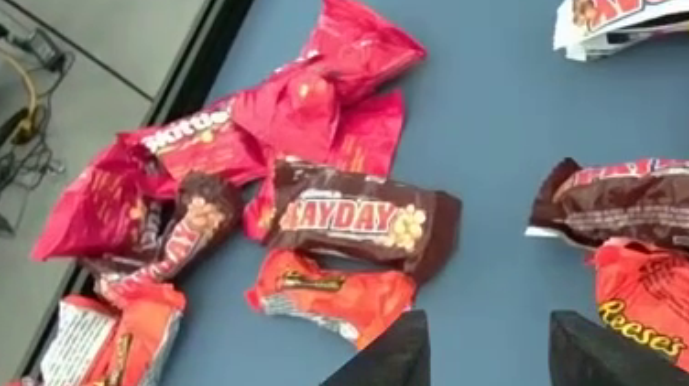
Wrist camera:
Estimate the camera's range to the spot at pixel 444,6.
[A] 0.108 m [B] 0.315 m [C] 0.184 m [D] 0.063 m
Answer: [B] 0.315 m
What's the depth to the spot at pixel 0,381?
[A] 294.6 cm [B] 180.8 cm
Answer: [B] 180.8 cm
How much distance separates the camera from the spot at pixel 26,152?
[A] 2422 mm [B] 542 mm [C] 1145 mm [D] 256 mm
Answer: [A] 2422 mm
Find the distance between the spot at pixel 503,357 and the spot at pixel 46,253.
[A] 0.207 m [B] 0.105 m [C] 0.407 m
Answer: [A] 0.207 m
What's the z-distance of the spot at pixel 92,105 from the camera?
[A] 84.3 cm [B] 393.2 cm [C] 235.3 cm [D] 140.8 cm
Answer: [C] 235.3 cm
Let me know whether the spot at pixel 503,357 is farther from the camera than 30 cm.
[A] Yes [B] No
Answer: [B] No
